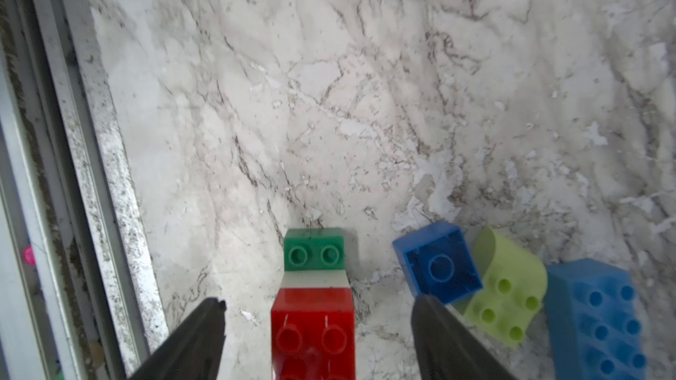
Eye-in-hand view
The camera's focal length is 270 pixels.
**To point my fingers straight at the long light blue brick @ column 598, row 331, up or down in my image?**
Down

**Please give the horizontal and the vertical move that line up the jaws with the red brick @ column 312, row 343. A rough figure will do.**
0 cm to the left, 1 cm down

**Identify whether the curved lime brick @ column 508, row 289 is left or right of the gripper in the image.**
Right

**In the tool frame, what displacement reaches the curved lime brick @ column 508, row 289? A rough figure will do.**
10 cm to the right, 3 cm down, 3 cm forward

